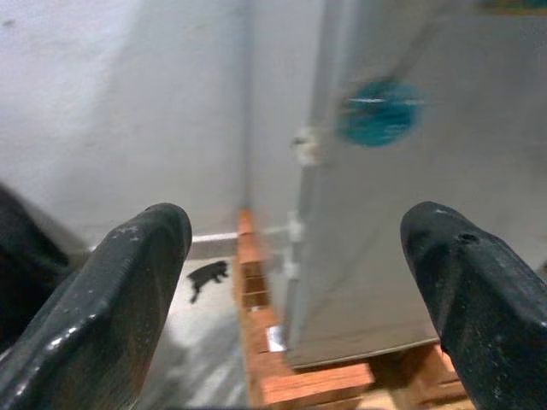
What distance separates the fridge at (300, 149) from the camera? 34.8 centimetres
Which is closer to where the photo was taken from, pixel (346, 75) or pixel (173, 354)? Pixel (346, 75)
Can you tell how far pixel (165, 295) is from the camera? 8.2 centimetres
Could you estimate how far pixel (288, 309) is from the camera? 50.8 centimetres
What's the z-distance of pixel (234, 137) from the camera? 85.7 centimetres
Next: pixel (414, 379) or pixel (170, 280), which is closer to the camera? Pixel (170, 280)
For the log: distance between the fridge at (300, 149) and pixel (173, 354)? 73.3 centimetres
